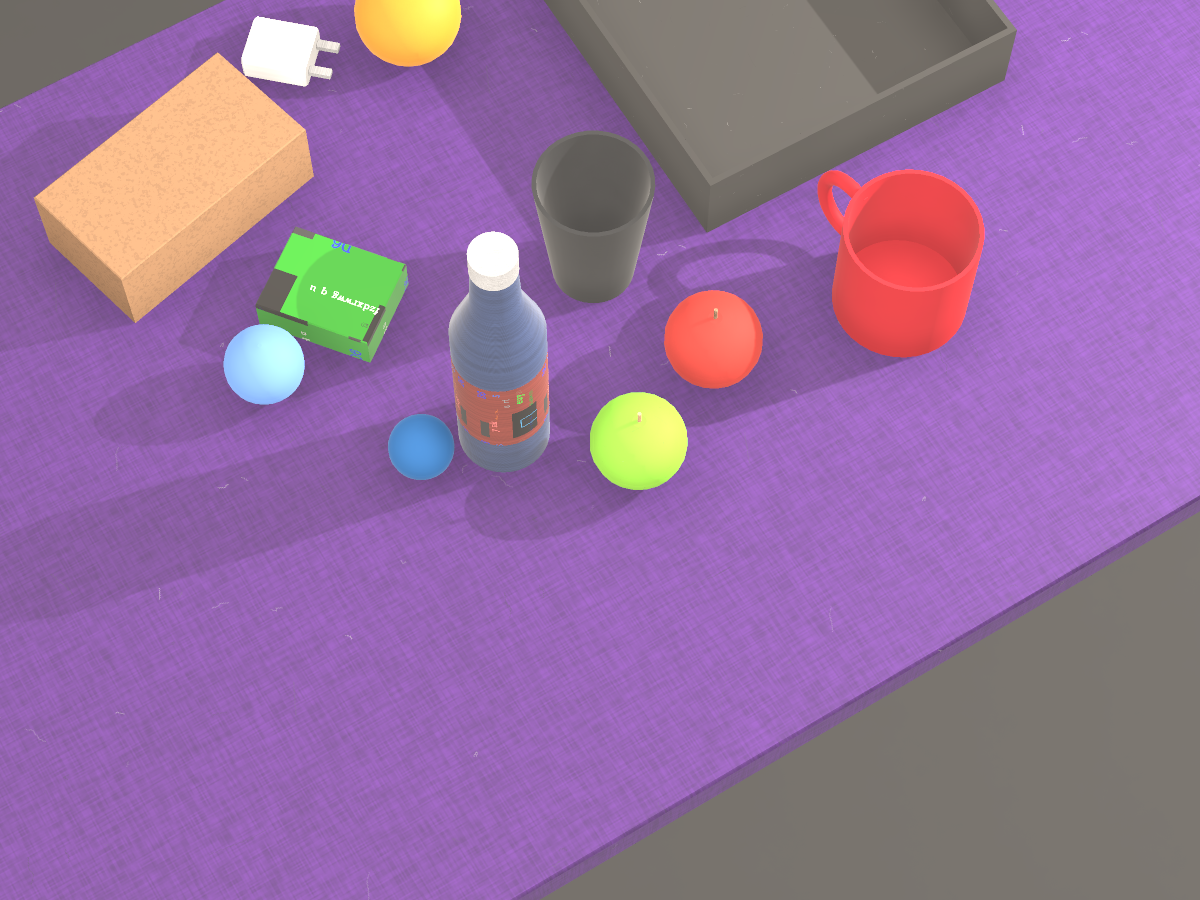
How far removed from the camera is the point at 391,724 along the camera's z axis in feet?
5.441

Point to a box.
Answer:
(175,186)

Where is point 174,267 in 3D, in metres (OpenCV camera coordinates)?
(-0.283, -0.121, 1.770)

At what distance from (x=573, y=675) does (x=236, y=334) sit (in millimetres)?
332

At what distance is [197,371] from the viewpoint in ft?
5.794

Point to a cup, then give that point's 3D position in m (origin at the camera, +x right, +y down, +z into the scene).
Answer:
(593, 200), at (-0.004, -0.167, 1.779)

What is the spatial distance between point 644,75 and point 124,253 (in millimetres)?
389

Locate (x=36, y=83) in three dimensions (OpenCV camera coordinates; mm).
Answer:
(-600, -390, 2836)

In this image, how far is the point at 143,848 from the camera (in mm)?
1623

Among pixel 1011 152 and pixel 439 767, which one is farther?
pixel 1011 152

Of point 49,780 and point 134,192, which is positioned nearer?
point 49,780

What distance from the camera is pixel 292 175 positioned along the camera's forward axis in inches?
71.16

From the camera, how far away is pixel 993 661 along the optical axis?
2.552 meters

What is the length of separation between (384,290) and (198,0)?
122.0cm

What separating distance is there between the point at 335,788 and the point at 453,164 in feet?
1.491

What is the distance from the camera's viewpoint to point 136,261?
1.733m

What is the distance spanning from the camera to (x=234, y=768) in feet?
5.399

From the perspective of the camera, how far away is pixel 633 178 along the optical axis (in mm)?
1739

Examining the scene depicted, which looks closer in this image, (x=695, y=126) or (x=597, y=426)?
(x=597, y=426)
